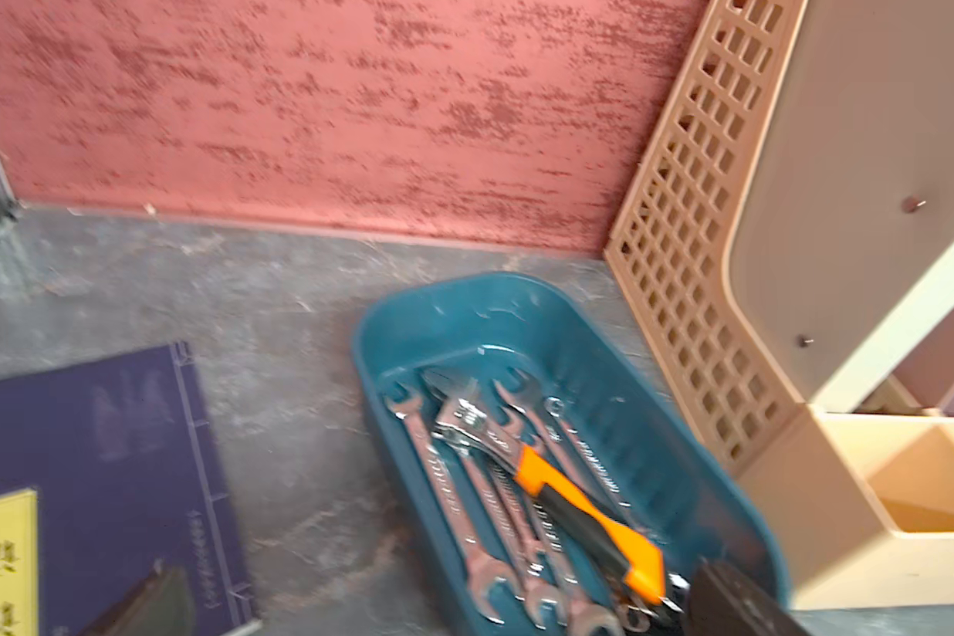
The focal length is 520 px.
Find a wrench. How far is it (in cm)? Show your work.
Location: (487, 570)
Edges: (403, 386), (493, 586)
Size in pixels = √((493 − 403)² + (586 − 386)²) = 219 px
Actual size ≈ 13.1 cm
Depth = focal length × actual size / size in pixels = 520 × 13.1 / 219 = 31.1 cm
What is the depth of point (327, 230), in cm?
52.9
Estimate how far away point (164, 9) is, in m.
0.397
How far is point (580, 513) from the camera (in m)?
0.302
